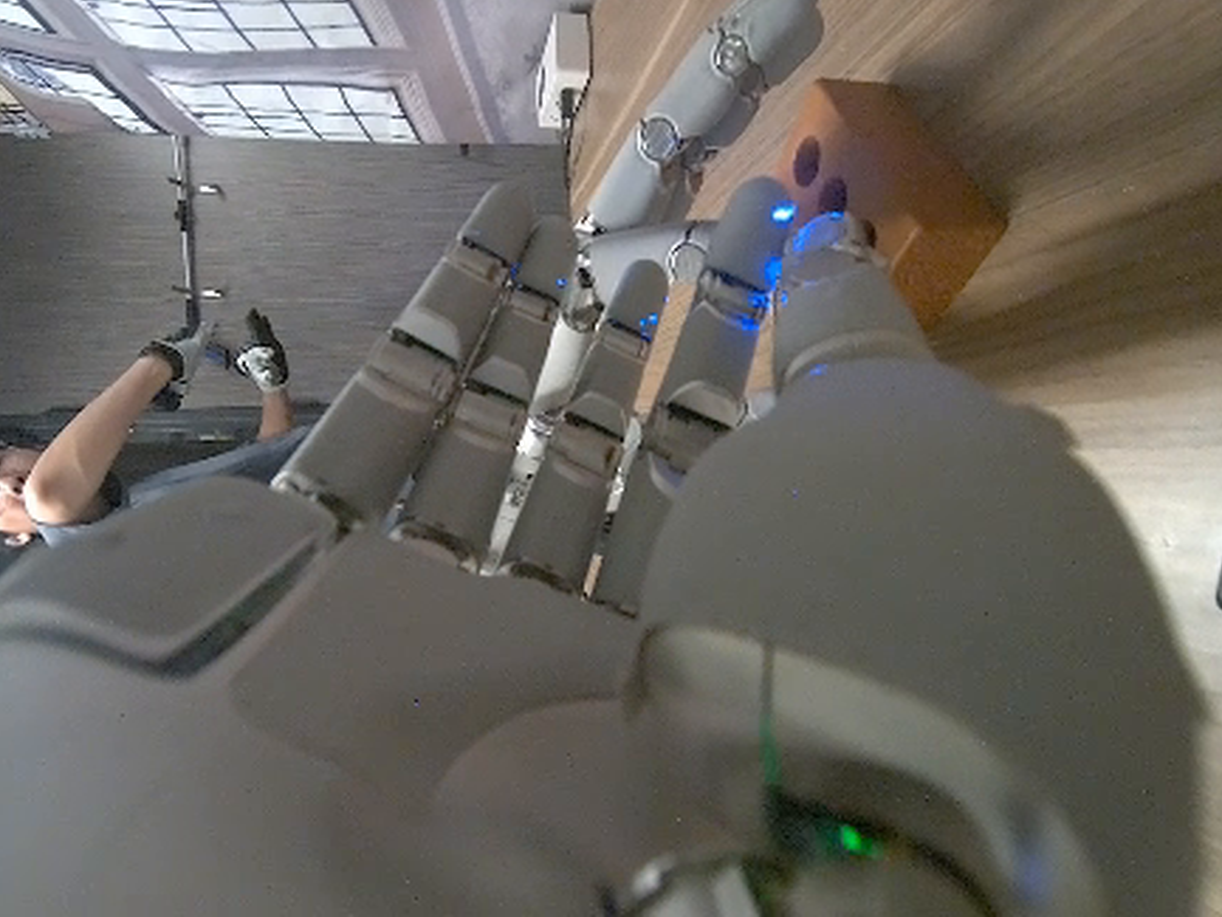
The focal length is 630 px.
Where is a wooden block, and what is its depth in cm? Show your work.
Position in the image: (867, 167)
Edge pixels: (802, 112), (976, 269)
Size in the image = √((976 − 802)² + (269 − 112)²) = 234 px
True size ≈ 10.3 cm
Distance = focal length × true size ÷ size in the image = 630 × 10.3 ÷ 234 = 27.7 cm
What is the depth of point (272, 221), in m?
2.062
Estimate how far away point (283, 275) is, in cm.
207.3
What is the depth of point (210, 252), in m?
2.035
